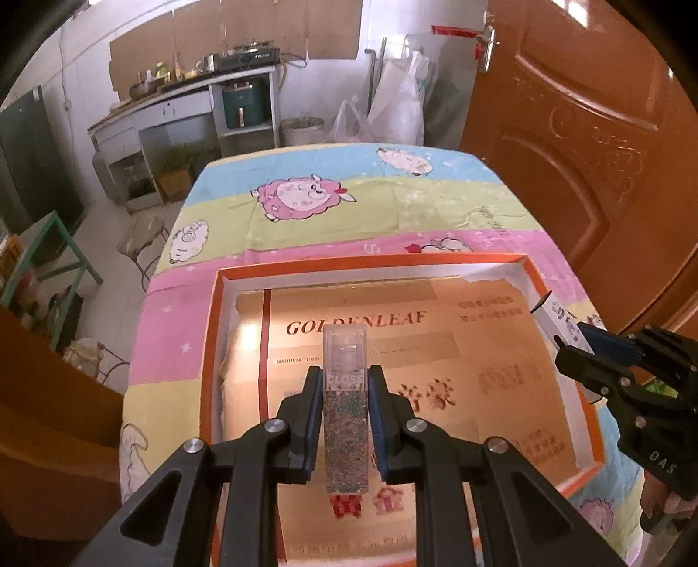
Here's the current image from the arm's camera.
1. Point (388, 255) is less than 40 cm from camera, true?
yes
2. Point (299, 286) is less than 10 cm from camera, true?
no
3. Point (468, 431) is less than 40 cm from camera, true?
yes
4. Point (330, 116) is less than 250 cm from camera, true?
yes
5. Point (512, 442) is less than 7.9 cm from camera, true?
no
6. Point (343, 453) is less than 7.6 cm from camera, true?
no
